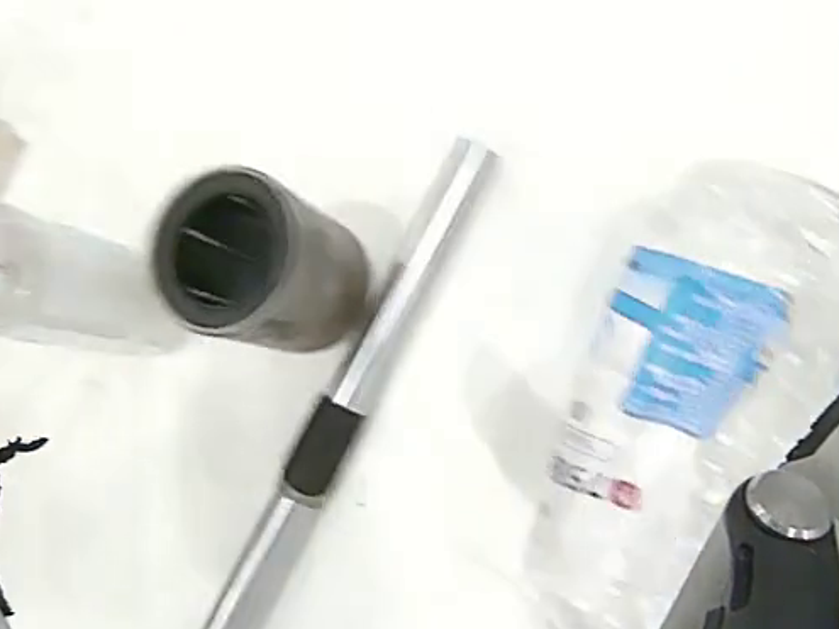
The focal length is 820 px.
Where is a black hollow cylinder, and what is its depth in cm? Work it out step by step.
Position in the image: (212, 246)
Edges: (246, 340), (277, 184)
Size in the image = sqrt((277 - 246)^2 + (340 - 184)^2) = 159 px
Real size: about 4.6 cm
Depth = focal length * real size / size in the image = 820 * 4.6 / 159 = 23.7 cm
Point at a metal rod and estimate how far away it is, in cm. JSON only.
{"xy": [333, 426], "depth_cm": 27.9}
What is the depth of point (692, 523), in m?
0.213
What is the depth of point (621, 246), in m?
0.276
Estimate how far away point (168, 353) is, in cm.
32.0
